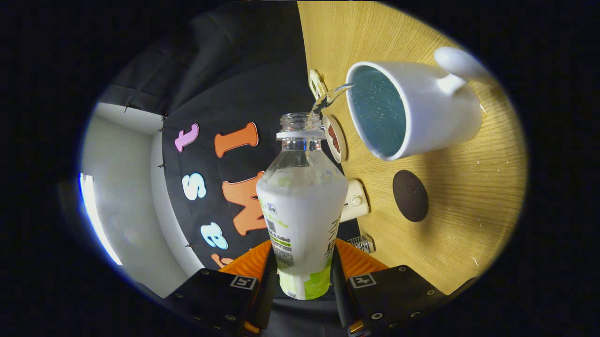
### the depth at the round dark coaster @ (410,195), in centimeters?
~24.1 centimeters

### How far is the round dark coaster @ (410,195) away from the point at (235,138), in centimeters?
~86.7 centimeters

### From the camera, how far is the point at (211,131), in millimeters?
~831 millimeters

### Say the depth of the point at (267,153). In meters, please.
~0.770 meters

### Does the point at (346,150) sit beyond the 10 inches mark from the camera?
Yes

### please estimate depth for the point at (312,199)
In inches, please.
~3.1 inches

